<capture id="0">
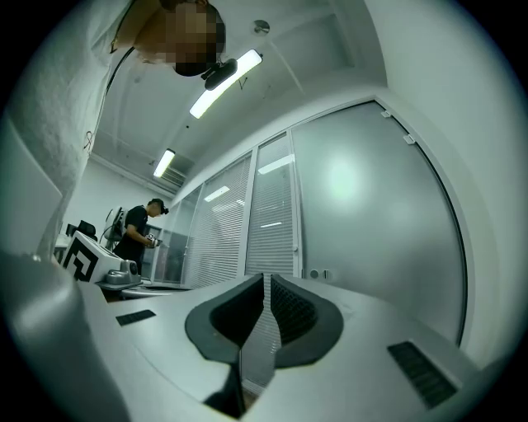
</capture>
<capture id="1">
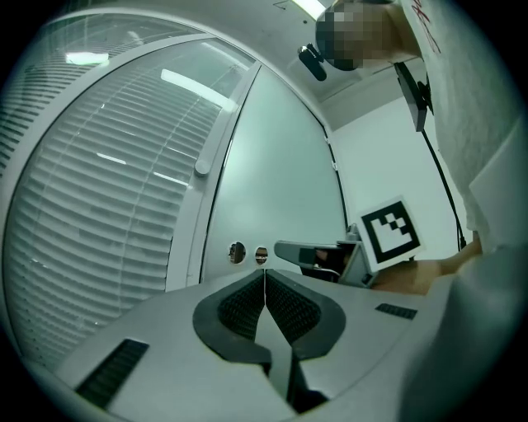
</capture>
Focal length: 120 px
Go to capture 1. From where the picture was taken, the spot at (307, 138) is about 0.664m away.
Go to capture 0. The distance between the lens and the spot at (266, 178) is 1.041m.
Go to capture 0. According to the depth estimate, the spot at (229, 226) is 1.104m from the camera.
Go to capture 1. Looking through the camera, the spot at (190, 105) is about 0.242m away.
